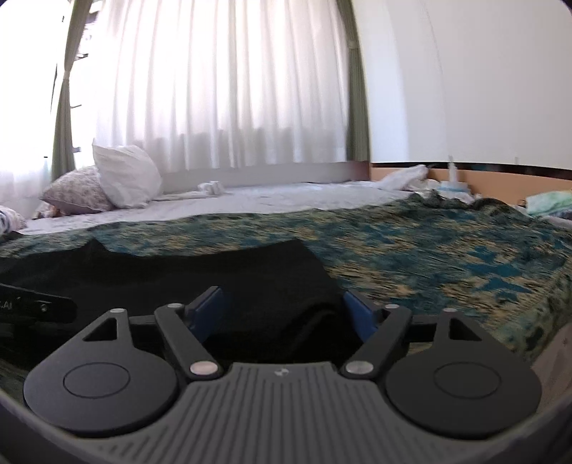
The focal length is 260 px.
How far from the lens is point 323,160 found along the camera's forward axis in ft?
6.132

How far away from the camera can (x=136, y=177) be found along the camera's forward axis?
43.93 inches

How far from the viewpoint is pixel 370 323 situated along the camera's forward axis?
9.2 cm

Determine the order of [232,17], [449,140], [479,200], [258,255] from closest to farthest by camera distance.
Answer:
[258,255] → [479,200] → [449,140] → [232,17]

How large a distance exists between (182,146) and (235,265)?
5.346ft

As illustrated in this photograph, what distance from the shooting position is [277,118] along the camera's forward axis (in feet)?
5.770

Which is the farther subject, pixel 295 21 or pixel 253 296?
pixel 295 21

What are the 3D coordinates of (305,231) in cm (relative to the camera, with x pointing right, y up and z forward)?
(4.1, -1.1, 51.1)

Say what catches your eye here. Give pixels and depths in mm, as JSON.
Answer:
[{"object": "pants", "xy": [215, 271], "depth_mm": 256}]

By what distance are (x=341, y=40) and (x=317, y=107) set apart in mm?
654

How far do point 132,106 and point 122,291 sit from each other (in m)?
1.852

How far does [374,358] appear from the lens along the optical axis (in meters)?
0.059

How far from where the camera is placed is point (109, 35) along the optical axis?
1.335m

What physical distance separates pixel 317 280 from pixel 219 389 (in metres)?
0.181

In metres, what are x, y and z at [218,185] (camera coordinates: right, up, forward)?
(-0.360, 0.224, 1.427)

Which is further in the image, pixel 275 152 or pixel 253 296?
pixel 275 152

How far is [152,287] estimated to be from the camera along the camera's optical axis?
0.215 m

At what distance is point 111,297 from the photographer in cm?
19.5
